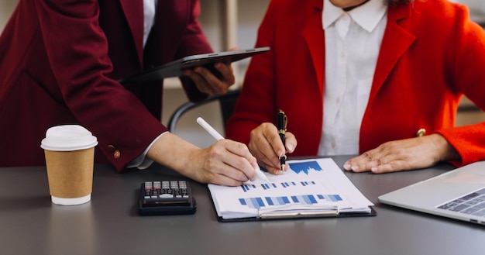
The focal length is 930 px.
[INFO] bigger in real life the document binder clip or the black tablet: The black tablet.
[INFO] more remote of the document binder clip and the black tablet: The black tablet.
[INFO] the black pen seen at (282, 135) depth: 5 ft.
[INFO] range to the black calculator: 4 ft.
